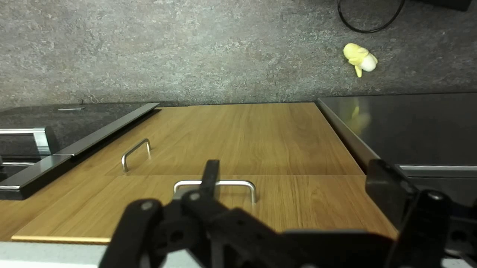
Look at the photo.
Scanning this image right to left, as in Arabic, would you reach the metal bar handle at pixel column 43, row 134 after or before the centre? Answer in JSON. -> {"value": "after"}
If a line-scan sensor read this frame column by column starting from the right edge, which would it capture first, the metal bar handle or the yellow toy? Answer in JSON. -> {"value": "the yellow toy"}
If someone wrongly assumed the metal bar handle and the yellow toy were equally far from the camera, would they overestimate or underestimate how big the metal bar handle is compared with the yellow toy? Answer in JSON. -> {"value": "overestimate"}
In which direction, right or left, would the yellow toy travel across the frame if it were taken away from the middle? Answer in JSON. -> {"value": "right"}
Suppose you list the objects from nearest to farthest relative to the camera. Is the metal bar handle listed earlier than the yellow toy? Answer in JSON. -> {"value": "yes"}
Working up from the photo's lower edge, would the yellow toy be met sooner than the metal bar handle? Answer in JSON. -> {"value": "no"}
